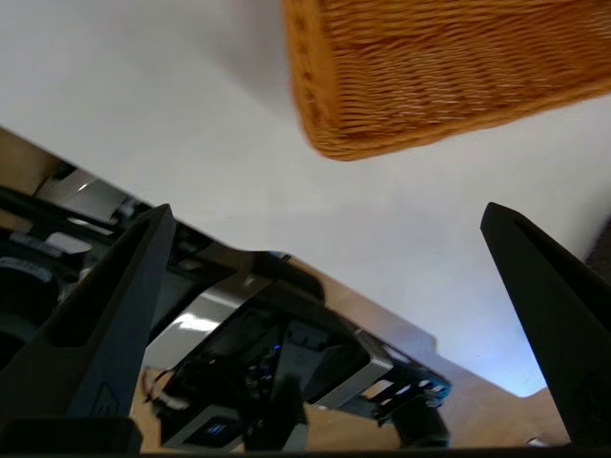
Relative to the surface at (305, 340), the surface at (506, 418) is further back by 159.3 centimetres.
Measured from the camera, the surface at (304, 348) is 55.9 centimetres away.
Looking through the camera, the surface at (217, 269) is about 47.1 centimetres away.
